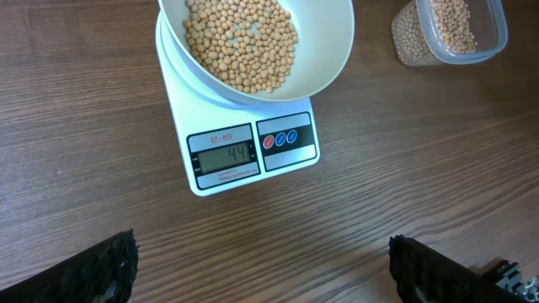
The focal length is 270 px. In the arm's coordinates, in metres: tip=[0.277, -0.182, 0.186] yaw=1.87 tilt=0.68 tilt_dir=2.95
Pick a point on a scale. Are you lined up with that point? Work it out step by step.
Scale: at (248, 142)
Where the gripper would land if lowered straight down: (199, 208)
Gap right in the picture ~ 0.044 m
Gap up in the picture ~ 0.069 m
Picture right, in the arm's axes = (cos(yaw), sin(yaw)) = (cos(1.87), sin(1.87)) = (-0.295, 0.956)
Picture up, in the arm's axes = (-sin(yaw), cos(yaw)) = (-0.956, -0.295)
Move = gap right * picture right + gap up * picture up = 0.044 * (-0.295, 0.956) + 0.069 * (-0.956, -0.295) = (-0.079, 0.022) m
Target = tip + move = (0.277, -0.182) + (-0.079, 0.022) = (0.198, -0.160) m
Distance to move = sqrt((-0.079)**2 + 0.022**2) = 0.082 m
Lined up (within 0.02 m)? 0.082 >= 0.02, so no
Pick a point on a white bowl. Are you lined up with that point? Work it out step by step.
White bowl: at (322, 17)
Where the gripper would land if lowered straight down: (199, 208)
Gap right in the picture ~ 0.103 m
Gap up in the picture ~ 0.191 m
Picture right, in the arm's axes = (cos(yaw), sin(yaw)) = (cos(1.87), sin(1.87)) = (-0.295, 0.956)
Picture up, in the arm's axes = (-sin(yaw), cos(yaw)) = (-0.956, -0.295)
Move = gap right * picture right + gap up * picture up = 0.103 * (-0.295, 0.956) + 0.191 * (-0.956, -0.295) = (-0.213, 0.042) m
Target = tip + move = (0.277, -0.182) + (-0.213, 0.042) = (0.064, -0.140) m
Distance to move = sqrt((-0.213)**2 + 0.042**2) = 0.217 m
Lined up (within 0.02 m)? 0.217 >= 0.02, so no
